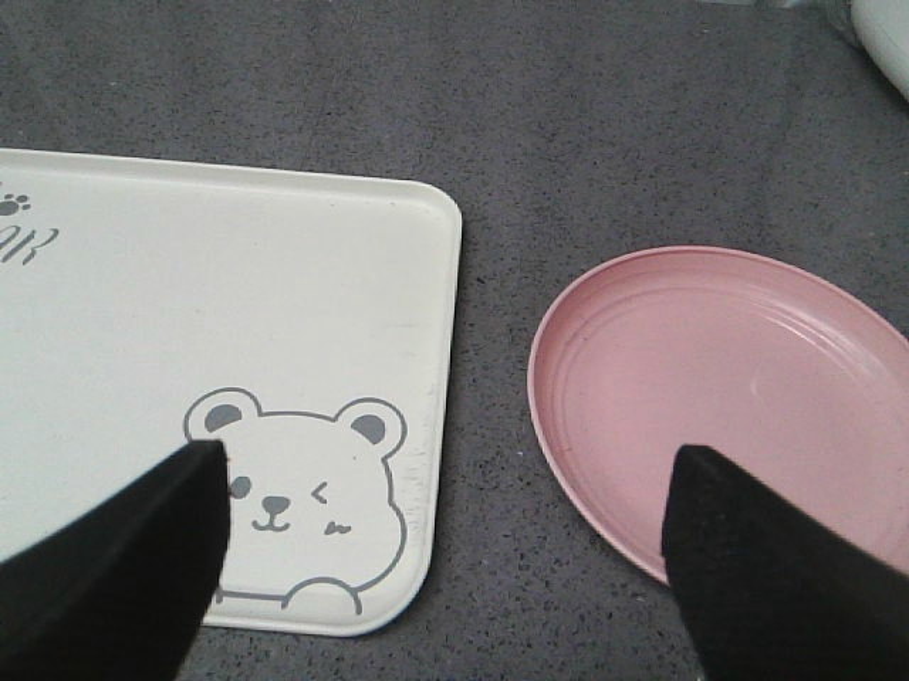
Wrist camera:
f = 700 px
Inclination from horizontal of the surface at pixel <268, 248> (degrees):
1
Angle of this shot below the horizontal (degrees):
52
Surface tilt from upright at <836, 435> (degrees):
83
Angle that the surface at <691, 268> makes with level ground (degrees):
36
